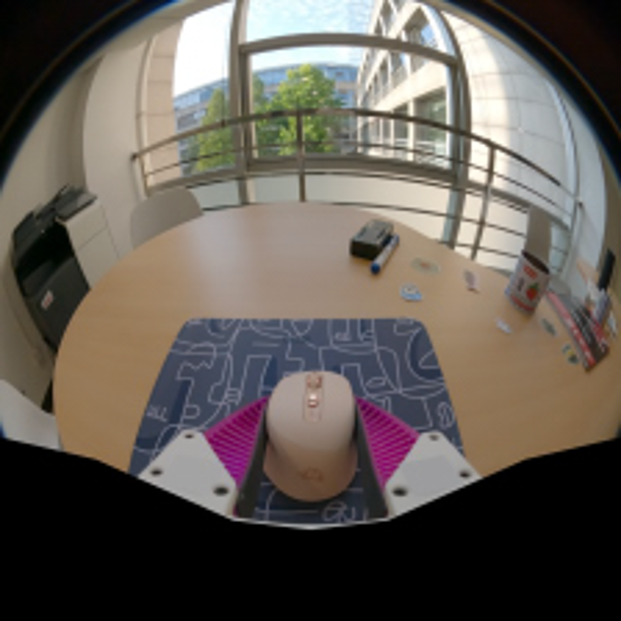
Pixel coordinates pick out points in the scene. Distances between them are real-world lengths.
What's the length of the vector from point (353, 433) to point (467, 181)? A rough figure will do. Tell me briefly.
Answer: Around 182 centimeters.
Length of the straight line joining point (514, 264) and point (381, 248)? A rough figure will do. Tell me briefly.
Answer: Roughly 203 centimeters.
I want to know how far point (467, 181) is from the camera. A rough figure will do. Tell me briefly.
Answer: 124 centimeters, roughly.
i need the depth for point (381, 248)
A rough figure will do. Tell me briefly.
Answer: Close to 39 centimeters.
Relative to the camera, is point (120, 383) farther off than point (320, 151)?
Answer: No
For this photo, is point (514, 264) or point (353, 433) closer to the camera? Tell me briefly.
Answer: Point (353, 433) sits closer.
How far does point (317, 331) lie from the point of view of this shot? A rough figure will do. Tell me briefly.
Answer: It's roughly 27 centimeters from the lens.
